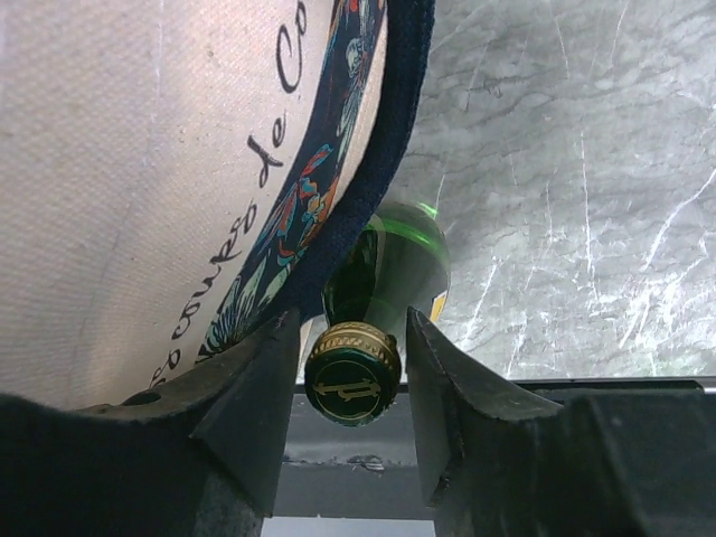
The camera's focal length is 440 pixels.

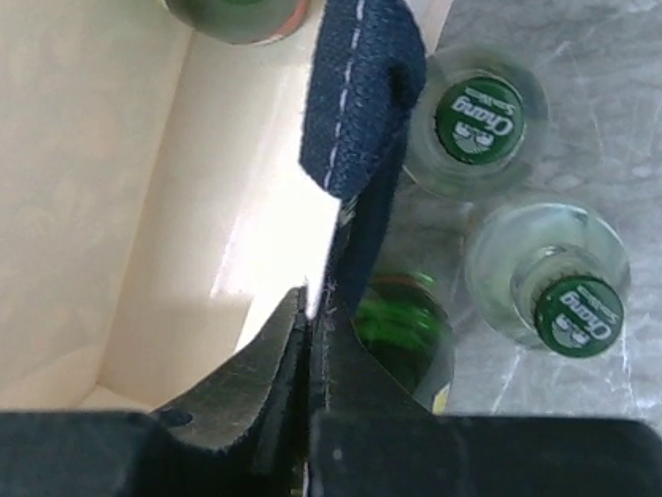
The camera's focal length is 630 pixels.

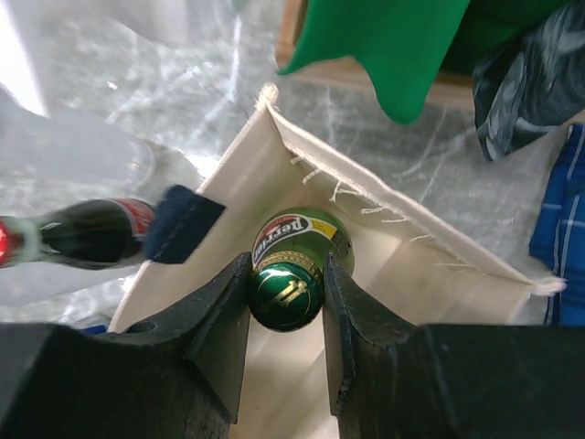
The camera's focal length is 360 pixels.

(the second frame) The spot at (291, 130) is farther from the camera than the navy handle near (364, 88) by 25.1 centimeters.
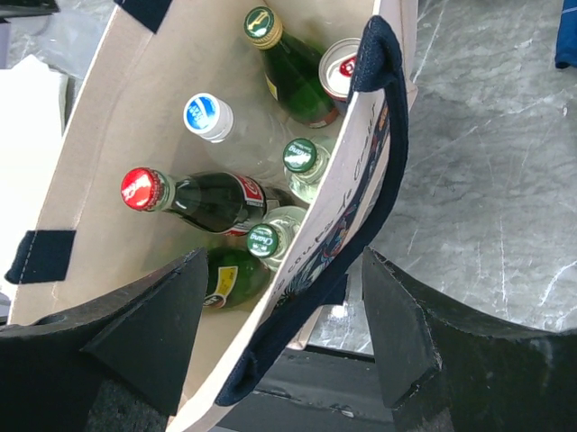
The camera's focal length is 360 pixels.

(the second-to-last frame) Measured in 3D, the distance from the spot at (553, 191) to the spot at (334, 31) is 32.1 centimeters.
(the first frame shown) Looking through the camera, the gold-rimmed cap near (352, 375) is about 12.3 centimeters away.
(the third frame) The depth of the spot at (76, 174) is 31.5 centimeters.
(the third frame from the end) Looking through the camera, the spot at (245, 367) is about 9.6 centimeters away.
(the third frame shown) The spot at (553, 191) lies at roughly 38.2 centimeters from the camera.
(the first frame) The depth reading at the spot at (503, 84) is 26.6 centimeters.
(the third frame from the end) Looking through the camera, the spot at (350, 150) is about 11.5 centimeters away.
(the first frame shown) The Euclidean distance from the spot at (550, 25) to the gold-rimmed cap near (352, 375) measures 24.3 centimeters.
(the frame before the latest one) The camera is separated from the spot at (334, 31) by 20.1 centimeters.
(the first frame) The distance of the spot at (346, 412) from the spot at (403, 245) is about 9.1 centimeters.
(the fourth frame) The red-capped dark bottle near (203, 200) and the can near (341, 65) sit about 16.3 centimeters from each other.
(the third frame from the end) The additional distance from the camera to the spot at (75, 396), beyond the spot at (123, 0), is 9.1 centimeters.
